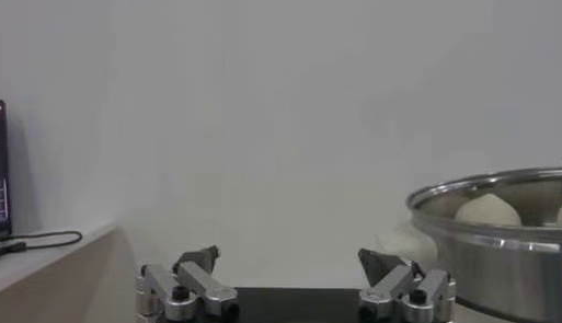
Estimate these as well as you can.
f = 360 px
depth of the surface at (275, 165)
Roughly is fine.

0.67 metres

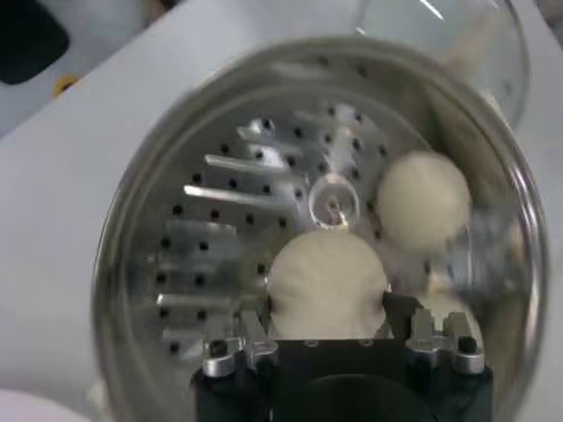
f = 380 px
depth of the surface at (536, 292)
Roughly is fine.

0.26 metres

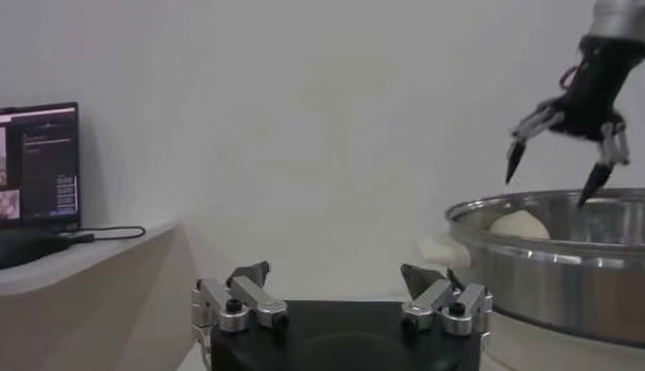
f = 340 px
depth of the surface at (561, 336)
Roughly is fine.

0.26 metres

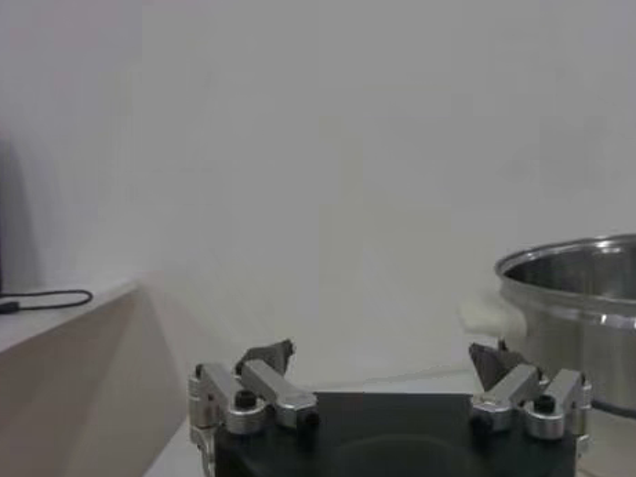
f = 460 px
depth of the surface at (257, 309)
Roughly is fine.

0.71 metres

